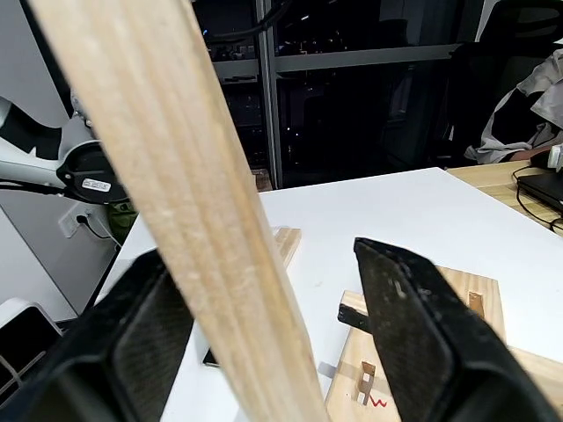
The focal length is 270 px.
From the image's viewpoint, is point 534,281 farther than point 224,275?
Yes

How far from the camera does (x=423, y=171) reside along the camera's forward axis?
0.645 metres

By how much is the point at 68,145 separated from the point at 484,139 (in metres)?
1.177

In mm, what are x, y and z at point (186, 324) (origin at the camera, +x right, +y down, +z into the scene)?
(-28, 29, 77)

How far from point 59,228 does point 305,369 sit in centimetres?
117.6

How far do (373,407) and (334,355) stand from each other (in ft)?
0.191

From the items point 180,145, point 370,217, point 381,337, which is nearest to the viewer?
point 180,145

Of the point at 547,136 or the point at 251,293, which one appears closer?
the point at 251,293

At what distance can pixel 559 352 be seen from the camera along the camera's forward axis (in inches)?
10.46

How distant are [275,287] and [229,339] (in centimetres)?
1.7

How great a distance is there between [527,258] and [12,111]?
630mm

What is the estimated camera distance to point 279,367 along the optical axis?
0.237 feet

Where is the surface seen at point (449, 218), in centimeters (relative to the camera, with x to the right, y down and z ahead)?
(29.9, -1.4, 47.8)

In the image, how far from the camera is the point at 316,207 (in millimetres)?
539

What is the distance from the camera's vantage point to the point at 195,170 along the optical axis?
53 millimetres

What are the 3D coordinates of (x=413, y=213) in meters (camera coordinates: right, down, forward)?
(0.248, -0.024, 0.499)

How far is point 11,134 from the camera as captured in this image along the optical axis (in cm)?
23.5

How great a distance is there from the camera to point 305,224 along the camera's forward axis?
491 mm

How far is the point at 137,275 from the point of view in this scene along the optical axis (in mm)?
66

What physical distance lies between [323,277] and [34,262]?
97.3 cm

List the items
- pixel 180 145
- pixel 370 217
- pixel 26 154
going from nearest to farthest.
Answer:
pixel 180 145 → pixel 26 154 → pixel 370 217

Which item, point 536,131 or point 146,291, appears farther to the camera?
point 536,131

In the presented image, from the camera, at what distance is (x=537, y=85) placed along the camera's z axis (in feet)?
2.673
